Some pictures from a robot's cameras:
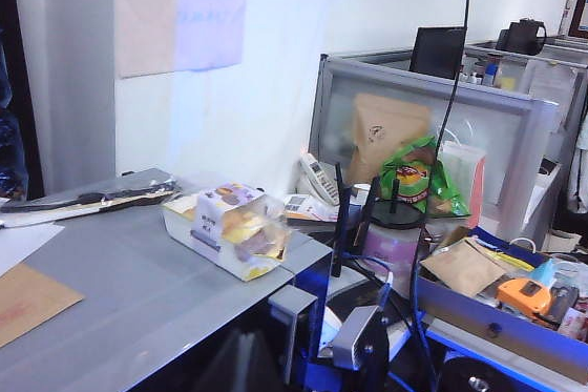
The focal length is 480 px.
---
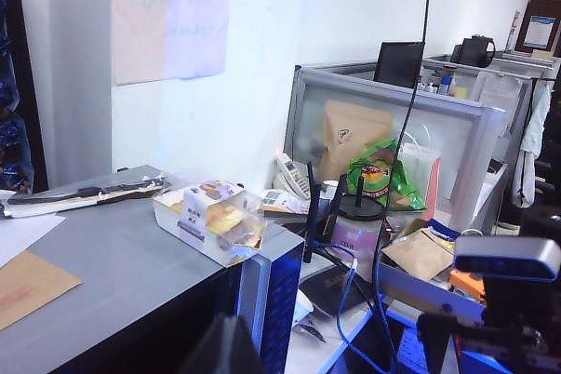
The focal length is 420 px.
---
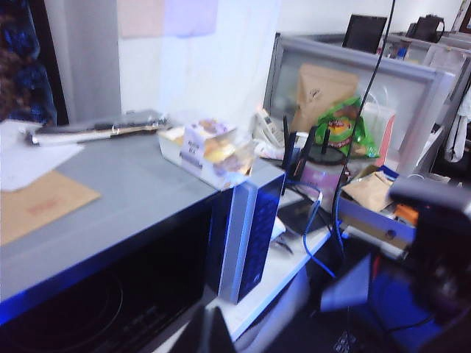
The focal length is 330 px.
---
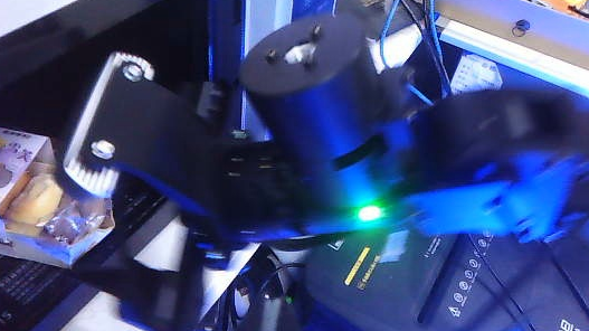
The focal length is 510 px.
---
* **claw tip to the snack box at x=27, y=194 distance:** 31 cm.
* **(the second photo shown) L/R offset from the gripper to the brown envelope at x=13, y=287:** Left by 23 cm.
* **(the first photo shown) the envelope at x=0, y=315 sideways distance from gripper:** Left by 23 cm.
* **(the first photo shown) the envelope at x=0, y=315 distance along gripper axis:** 20 cm.
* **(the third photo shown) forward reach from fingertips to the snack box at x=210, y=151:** 34 cm.
